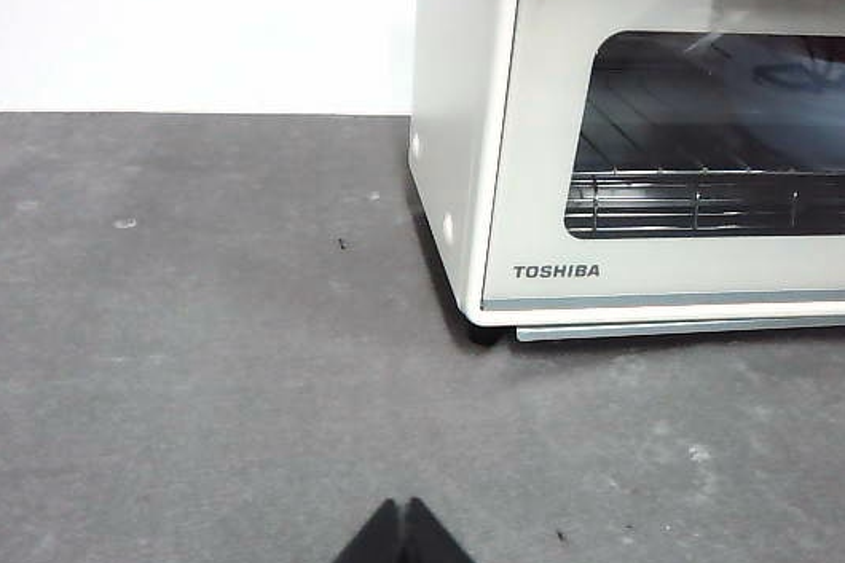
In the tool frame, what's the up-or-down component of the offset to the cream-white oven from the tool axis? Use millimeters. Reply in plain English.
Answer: Measured in the wrist cam image, the cream-white oven's vertical distance from the end effector's aim line is 14 millimetres up.
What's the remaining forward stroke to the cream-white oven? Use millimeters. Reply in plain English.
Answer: To be level with the cream-white oven, the gripper must still advance 223 millimetres.
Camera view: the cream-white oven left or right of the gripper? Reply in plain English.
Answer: The lateral correction needed for the cream-white oven is to the right.
